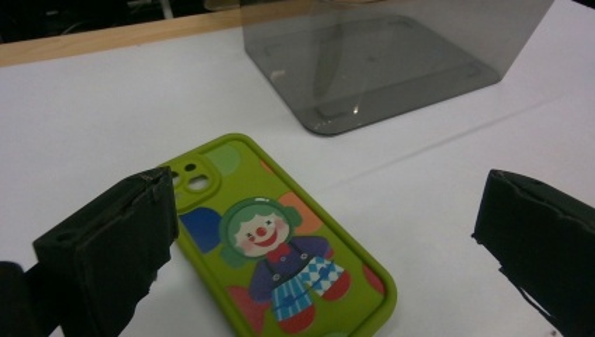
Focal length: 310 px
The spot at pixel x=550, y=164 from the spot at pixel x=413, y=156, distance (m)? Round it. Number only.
0.11
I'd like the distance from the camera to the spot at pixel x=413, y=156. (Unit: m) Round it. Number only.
0.23
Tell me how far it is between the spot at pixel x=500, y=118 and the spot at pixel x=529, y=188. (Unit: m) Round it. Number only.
0.23
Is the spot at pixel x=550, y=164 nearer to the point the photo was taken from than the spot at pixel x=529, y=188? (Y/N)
N
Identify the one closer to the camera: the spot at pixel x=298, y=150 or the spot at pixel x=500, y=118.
spot at pixel x=298, y=150
